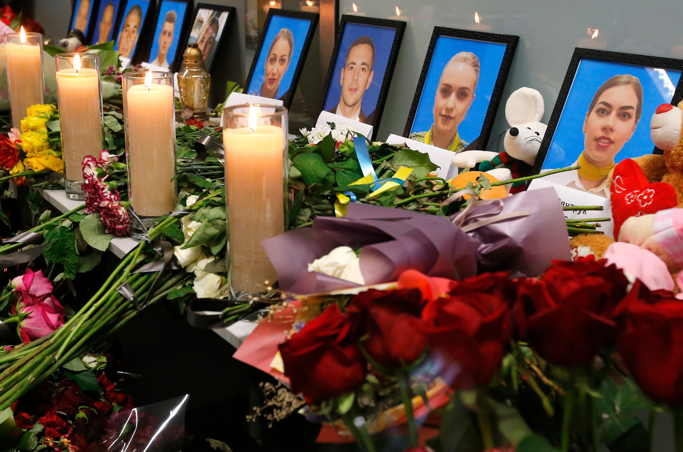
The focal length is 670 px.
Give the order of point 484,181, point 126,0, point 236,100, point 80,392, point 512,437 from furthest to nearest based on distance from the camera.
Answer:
point 126,0 → point 236,100 → point 80,392 → point 484,181 → point 512,437

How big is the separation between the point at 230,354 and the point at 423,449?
0.96 metres

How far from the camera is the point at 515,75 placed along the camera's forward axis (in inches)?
55.5

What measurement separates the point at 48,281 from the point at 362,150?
521mm

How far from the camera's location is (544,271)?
2.23 feet

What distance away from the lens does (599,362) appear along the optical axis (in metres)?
0.50

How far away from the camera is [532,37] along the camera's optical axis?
1.35 meters

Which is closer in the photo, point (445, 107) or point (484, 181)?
point (484, 181)

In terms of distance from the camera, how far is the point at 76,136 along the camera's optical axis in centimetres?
115

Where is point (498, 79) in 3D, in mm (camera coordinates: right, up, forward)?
(327, 306, 1405)

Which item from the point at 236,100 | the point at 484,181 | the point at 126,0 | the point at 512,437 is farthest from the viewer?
the point at 126,0

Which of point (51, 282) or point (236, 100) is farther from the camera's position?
point (236, 100)

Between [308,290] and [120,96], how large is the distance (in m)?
1.15

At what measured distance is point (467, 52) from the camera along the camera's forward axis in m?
1.48

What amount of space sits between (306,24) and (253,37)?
1.26 ft

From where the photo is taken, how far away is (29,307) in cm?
95

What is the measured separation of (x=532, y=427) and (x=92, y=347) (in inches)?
24.2

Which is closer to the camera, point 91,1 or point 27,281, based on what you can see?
point 27,281

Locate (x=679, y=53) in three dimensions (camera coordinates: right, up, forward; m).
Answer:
(0.55, 0.28, 1.12)

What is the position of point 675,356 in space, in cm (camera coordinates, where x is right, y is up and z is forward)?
(20, -8, 40)

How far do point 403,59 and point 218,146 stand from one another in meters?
0.79

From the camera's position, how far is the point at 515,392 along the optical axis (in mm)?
483

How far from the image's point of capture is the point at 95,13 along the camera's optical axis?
10.6ft
